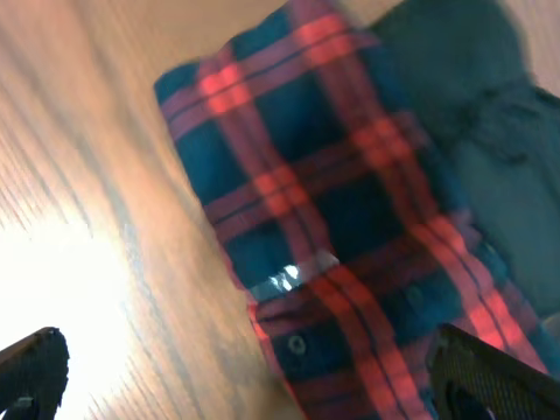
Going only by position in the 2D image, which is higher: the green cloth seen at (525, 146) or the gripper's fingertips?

the green cloth seen at (525, 146)

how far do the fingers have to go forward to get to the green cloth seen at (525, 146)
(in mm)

about 242 mm

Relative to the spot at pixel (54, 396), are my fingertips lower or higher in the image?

higher

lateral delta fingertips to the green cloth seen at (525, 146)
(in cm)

24.5 cm right

